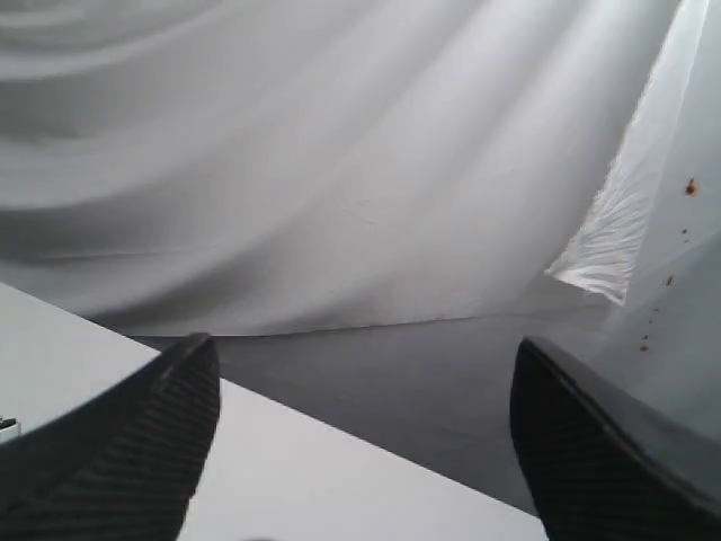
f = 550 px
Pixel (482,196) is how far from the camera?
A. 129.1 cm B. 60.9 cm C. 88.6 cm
C
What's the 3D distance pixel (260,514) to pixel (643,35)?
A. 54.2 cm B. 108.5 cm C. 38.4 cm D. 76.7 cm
D
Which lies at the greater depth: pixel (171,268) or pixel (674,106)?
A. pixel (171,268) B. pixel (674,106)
A
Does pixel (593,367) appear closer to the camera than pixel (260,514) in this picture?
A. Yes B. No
B
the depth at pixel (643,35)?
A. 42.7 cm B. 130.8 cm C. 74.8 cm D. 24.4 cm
C
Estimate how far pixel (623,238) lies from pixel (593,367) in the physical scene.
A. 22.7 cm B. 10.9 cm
A
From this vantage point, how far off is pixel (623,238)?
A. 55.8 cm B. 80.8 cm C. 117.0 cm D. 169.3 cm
B
